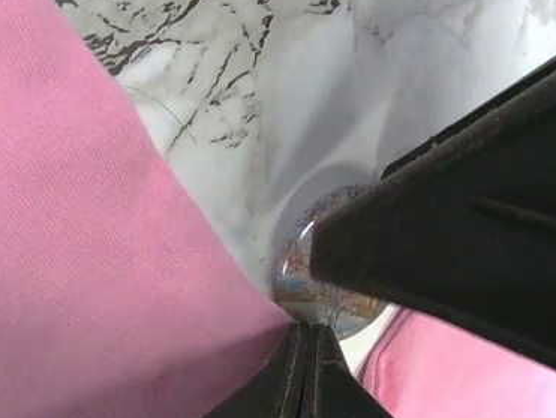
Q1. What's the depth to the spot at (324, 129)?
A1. The spot at (324, 129) sits 15 cm from the camera.

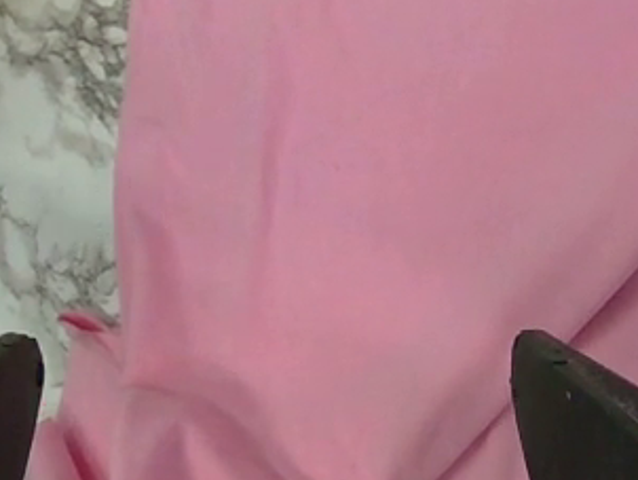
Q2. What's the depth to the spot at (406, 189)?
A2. The spot at (406, 189) sits 33 cm from the camera.

